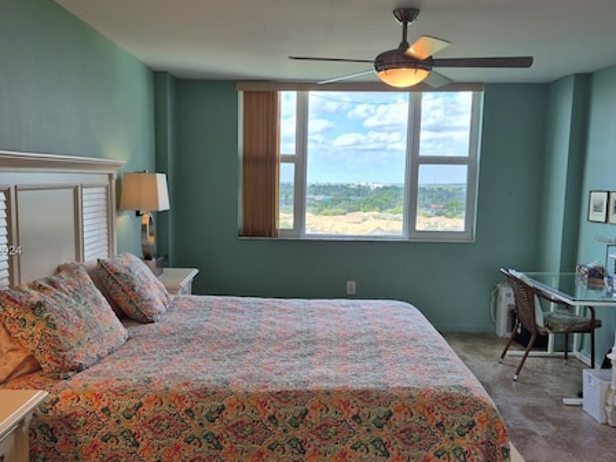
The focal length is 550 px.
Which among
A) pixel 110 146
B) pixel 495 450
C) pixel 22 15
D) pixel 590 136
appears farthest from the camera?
pixel 590 136

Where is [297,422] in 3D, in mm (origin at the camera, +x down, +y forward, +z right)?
(705, 1998, -39)

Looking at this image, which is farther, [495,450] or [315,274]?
[315,274]

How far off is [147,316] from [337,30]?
6.77 ft

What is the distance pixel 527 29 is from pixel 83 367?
3.10 meters

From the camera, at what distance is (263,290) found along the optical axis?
17.9ft

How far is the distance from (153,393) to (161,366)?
26 centimetres

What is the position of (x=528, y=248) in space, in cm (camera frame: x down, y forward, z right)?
(17, 547, 215)

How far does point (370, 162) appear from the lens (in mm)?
5453

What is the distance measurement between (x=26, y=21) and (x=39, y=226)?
992 millimetres

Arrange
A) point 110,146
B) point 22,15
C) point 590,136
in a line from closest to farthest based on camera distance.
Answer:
point 22,15 → point 110,146 → point 590,136

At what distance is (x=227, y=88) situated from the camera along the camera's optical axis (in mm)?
5259

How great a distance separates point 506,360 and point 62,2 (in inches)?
161

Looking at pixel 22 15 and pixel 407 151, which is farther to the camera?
pixel 407 151

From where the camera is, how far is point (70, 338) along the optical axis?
7.19 feet

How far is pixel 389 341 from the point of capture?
271 cm

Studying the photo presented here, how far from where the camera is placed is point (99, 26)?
3374mm

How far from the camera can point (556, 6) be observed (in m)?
2.97

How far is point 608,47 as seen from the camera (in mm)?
3876

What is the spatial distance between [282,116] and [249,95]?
0.37 meters

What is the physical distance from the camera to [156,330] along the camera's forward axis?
9.27 feet

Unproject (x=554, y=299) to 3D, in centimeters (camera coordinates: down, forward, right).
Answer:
(49, 397, 175)

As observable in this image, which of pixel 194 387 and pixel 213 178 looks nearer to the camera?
pixel 194 387
